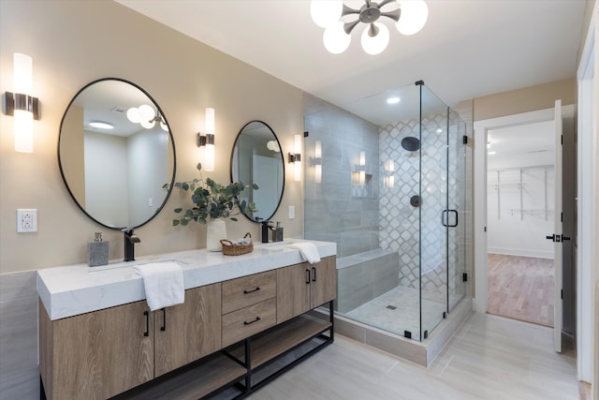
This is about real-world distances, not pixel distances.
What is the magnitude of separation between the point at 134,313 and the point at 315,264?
1374 mm

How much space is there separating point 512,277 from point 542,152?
322cm

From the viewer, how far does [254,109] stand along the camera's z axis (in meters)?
2.64

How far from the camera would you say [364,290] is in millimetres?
3191

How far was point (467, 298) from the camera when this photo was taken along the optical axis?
331 cm

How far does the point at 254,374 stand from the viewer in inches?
81.4

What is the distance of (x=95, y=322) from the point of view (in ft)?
3.91

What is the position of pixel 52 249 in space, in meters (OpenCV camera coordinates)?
(-1.39, 0.28, 1.54)

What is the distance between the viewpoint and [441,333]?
241 centimetres

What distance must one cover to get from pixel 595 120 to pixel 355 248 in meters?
2.49

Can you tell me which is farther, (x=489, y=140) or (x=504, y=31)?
(x=489, y=140)

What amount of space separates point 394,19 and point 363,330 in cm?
239

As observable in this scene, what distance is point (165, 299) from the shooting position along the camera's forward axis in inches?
53.0

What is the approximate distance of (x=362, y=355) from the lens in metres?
2.29

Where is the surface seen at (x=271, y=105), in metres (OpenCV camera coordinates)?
(-0.28, -0.97, 2.81)

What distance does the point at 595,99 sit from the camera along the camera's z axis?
133cm

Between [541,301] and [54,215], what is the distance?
5.15 m

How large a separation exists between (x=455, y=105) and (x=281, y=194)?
2555mm

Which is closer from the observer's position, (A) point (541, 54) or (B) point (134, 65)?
(B) point (134, 65)

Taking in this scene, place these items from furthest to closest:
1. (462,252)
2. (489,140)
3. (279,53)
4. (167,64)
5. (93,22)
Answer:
(489,140) → (462,252) → (279,53) → (167,64) → (93,22)

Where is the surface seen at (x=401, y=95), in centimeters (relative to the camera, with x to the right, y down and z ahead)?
(108, -111, 290)

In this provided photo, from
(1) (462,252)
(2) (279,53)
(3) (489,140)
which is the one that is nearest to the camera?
(2) (279,53)
